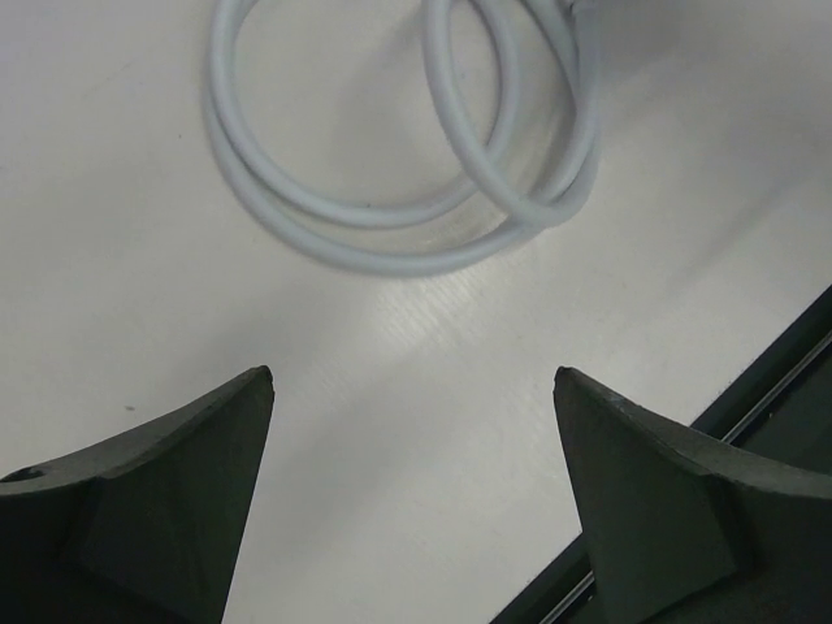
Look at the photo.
what sideways move puts the gripper in line with the long thin white flexible hose @ (273, 195) in millimeters? Leave out the unit. Use signs: + is left. 94
I want to know how far the long thin white flexible hose @ (273, 195) is from the camera. (Unit: millimeters) Leave out the unit. 333
